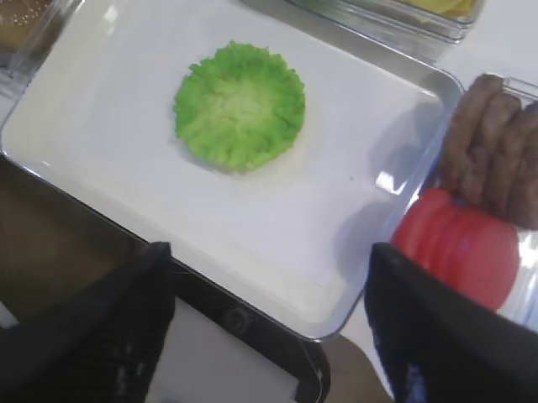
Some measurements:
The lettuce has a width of 0.11 meters.
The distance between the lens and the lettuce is 0.37 meters.
